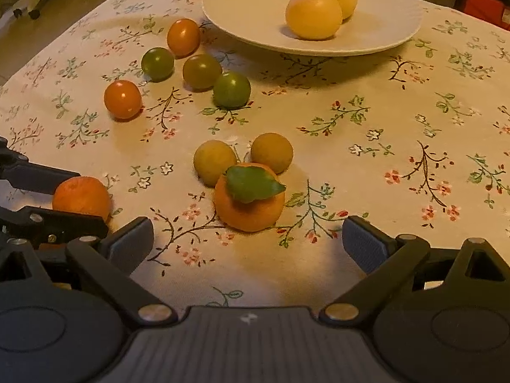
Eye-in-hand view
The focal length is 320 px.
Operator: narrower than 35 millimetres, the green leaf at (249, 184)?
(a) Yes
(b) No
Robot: (a)
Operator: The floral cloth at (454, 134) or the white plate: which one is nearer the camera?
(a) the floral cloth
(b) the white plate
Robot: (a)
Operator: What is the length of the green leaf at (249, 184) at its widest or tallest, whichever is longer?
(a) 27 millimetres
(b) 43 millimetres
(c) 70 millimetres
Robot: (a)
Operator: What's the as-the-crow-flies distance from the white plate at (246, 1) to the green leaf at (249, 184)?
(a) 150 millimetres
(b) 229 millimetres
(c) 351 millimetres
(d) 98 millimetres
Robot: (b)
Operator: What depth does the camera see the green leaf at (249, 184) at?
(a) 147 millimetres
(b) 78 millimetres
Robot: (a)
